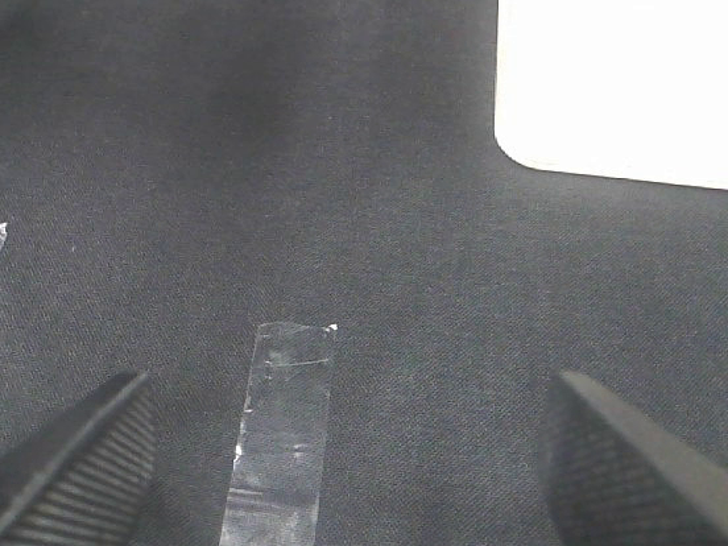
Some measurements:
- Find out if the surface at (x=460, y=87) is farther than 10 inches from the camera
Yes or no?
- yes
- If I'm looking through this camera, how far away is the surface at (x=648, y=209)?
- The camera is 16.7 inches from the surface at (x=648, y=209).
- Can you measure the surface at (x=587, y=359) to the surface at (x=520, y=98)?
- Roughly 6.4 inches in a straight line.
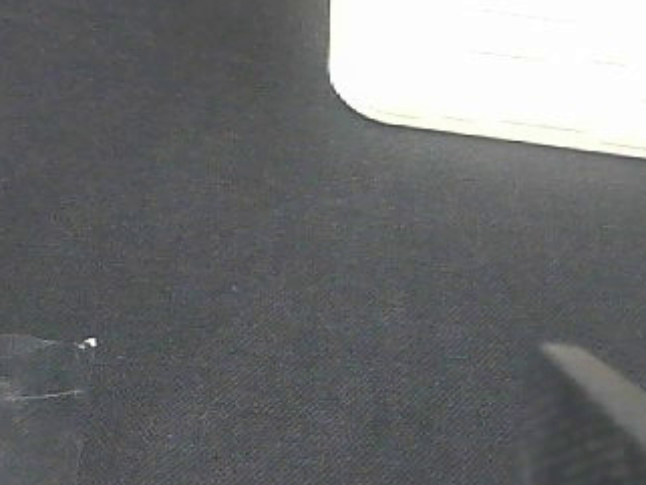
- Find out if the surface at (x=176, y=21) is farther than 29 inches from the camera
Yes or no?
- no
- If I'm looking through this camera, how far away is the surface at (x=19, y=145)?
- The camera is 17.1 inches from the surface at (x=19, y=145).
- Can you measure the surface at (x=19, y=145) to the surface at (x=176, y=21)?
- Roughly 4.3 inches in a straight line.
